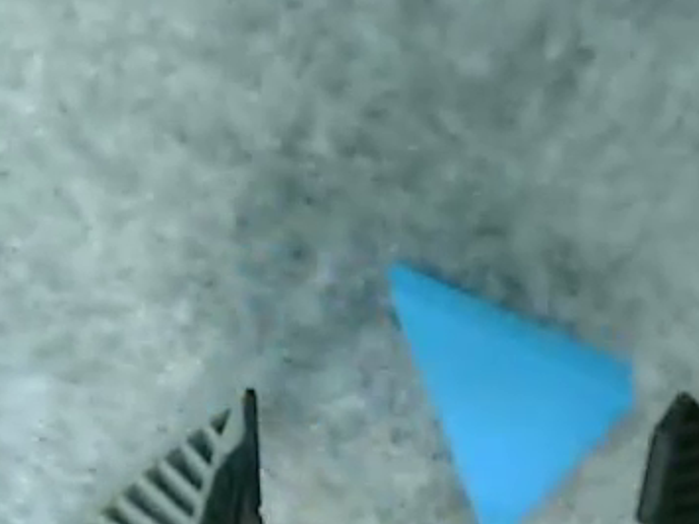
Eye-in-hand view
Q: For point x=337, y=454 and point x=447, y=180, which is farther from the camera?
A: point x=337, y=454
Q: Along the viewing direction, how far away is point x=253, y=91? In inches, please. Leave out the unit.
A: 3.4
Q: camera to point x=412, y=499 distance pls
In inches, please. Leave out the unit.
A: 4.6
